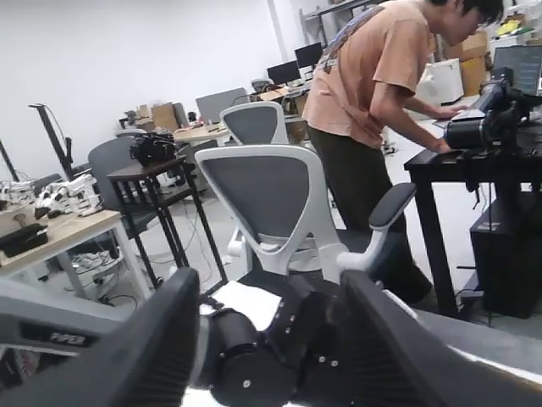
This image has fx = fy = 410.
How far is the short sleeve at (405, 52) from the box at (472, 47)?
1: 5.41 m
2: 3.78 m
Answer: 1
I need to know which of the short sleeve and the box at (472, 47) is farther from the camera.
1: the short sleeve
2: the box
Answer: 2
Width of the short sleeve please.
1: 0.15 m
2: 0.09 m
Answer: 1
